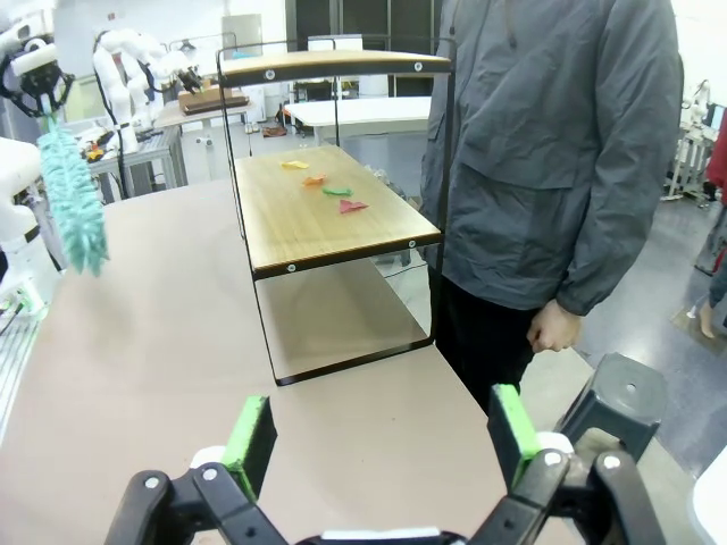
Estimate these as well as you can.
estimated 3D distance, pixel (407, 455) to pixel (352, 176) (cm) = 38.7
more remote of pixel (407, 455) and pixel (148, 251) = pixel (148, 251)
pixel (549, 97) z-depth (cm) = 46.2
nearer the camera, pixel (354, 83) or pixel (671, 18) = pixel (671, 18)
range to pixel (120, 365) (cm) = 48.7
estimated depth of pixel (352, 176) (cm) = 58.2
